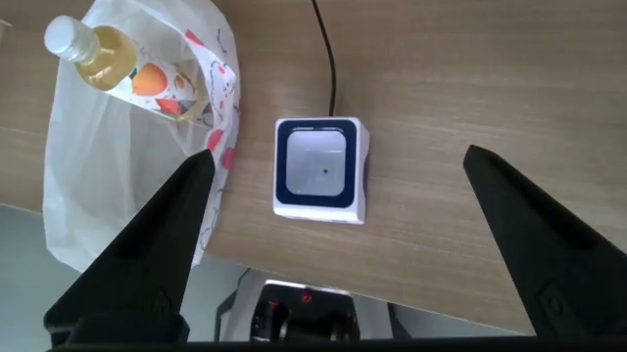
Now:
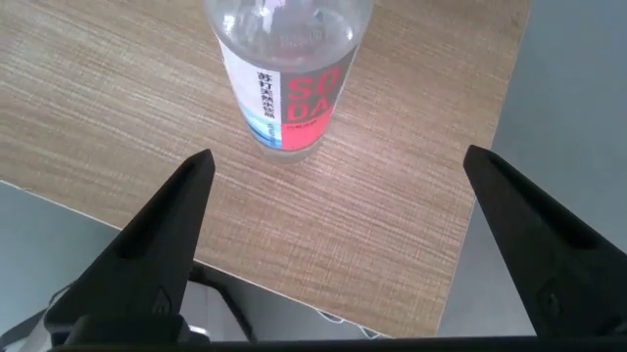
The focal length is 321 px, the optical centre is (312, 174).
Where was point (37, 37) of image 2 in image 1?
[422, 208]
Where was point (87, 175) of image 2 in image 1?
[503, 303]
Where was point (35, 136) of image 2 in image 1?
[454, 281]
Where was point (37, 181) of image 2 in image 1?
[470, 314]
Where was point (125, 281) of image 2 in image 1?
on the gripper
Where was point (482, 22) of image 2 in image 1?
out of view
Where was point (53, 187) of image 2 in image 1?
[483, 316]
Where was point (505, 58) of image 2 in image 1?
out of view
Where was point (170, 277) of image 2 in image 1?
on the gripper
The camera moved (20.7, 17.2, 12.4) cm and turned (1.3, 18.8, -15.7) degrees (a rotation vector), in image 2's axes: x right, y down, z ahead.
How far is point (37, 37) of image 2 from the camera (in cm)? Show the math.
Match in image 1: (422, 208)
Lens distortion: small
Without the rotation = (422, 208) rotated by (-1.3, -18.8, 15.7) degrees = (301, 227)
Shift in x = 301 - 37 = 264 px
Pixels from centre = 301 - 312 = -11 px
Depth = (focal length * move right - pixels from centre * move ahead) / shift = (321 * 20.7 - (-11) * 12.4) / 264 = (6644.7 - (-136.4)) / 264 = 6781.1 / 264 = 25.7 cm
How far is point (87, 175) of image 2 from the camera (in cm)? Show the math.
Match in image 1: (503, 303)
Lens distortion: small
Without the rotation = (503, 303) rotated by (-1.3, -18.8, 15.7) degrees = (345, 326)
Shift in x = 345 - 87 = 258 px
Pixels from centre = 345 - 312 = 33 px
Depth = (focal length * move right - pixels from centre * move ahead) / shift = (321 * 20.7 - 33 * 12.4) / 258 = (6644.7 - 409.2) / 258 = 6235.5 / 258 = 24.2 cm
